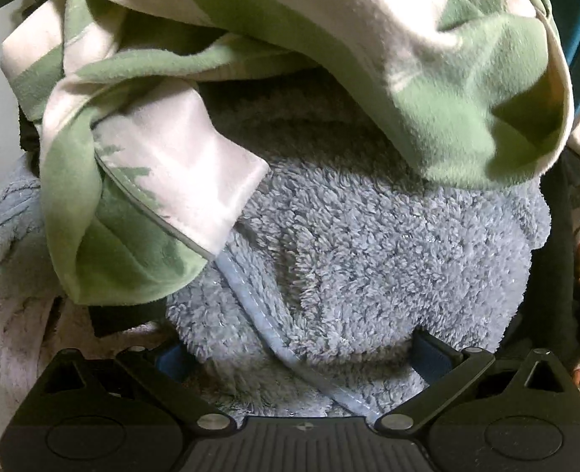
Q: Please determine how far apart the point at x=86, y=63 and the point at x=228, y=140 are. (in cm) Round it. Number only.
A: 6
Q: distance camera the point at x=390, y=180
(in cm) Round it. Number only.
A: 9
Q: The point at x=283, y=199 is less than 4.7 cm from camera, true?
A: no
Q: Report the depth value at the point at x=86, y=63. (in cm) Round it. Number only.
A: 8
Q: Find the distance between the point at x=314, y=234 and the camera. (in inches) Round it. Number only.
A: 4
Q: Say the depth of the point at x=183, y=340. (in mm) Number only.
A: 104
